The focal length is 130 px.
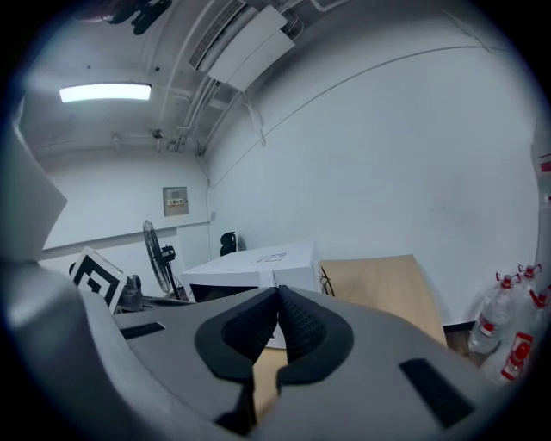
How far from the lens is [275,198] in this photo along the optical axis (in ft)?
4.61

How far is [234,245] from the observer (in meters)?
1.88

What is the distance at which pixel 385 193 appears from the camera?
0.72 m

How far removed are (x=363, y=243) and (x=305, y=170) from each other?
77.7 centimetres

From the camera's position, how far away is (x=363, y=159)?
786 millimetres

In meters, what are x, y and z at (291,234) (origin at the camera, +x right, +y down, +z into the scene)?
(0.144, 0.135, 1.315)

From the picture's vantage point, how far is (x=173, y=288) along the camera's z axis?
1148 millimetres

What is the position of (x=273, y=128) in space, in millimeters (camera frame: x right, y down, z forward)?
(-44, -1058, 1308)

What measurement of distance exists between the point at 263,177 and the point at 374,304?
58.21 inches

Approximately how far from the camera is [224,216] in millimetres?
2236

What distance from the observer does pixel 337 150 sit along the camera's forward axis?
2.963 ft

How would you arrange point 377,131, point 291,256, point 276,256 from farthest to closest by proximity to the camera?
1. point 377,131
2. point 276,256
3. point 291,256

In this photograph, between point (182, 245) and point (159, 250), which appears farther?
point (182, 245)

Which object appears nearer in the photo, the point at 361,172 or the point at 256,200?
the point at 361,172

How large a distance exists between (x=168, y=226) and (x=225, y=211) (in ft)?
3.79

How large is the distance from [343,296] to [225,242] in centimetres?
154.1

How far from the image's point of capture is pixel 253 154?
1566 mm
